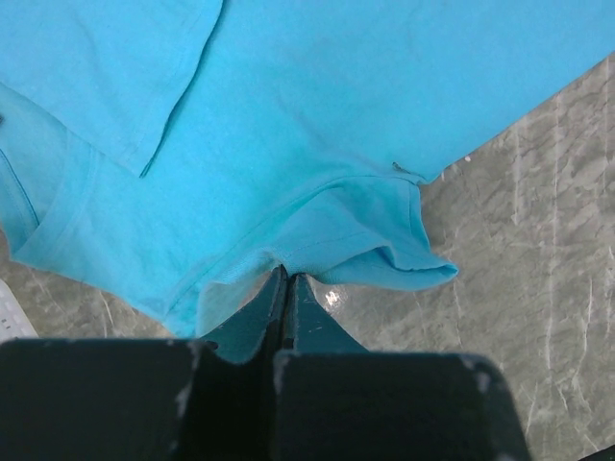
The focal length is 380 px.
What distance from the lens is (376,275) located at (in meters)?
0.211

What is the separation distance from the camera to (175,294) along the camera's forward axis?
27.4 centimetres

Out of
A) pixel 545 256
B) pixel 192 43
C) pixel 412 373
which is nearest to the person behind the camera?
pixel 412 373

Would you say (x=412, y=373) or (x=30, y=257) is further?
(x=30, y=257)

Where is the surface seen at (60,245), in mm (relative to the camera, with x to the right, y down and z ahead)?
(-177, 9, 267)

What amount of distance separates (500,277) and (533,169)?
81mm

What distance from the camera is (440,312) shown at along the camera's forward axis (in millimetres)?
279

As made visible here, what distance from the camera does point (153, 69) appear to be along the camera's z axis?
253mm

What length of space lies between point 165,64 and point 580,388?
1.272ft

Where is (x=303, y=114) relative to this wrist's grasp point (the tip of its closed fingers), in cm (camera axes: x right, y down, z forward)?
(0.4, -10.0, 11.1)

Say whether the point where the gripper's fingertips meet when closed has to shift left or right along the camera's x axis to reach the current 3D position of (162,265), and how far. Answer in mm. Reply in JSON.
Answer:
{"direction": "left", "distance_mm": 98}

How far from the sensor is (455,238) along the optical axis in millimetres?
273

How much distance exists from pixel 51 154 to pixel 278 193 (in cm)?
16.2

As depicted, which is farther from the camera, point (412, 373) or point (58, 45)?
point (58, 45)

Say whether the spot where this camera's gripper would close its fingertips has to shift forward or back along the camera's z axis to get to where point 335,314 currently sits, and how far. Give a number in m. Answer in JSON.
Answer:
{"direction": "forward", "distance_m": 0.130}

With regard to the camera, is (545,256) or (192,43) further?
(545,256)

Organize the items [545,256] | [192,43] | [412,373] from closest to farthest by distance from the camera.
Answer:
[412,373] < [192,43] < [545,256]

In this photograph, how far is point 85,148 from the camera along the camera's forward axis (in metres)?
0.261

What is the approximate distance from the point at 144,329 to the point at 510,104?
0.311 meters

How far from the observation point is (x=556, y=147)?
26.5 centimetres

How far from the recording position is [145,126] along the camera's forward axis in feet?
0.843

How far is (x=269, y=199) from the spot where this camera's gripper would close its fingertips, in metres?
0.126

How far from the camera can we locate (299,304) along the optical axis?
0.104m

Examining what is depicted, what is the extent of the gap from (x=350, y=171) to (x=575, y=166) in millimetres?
163

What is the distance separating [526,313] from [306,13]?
10.52 inches

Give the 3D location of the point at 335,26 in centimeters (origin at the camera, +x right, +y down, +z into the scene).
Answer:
(2.0, -14.0, 25.3)

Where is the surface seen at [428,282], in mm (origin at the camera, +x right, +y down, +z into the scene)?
(77, 32, 238)
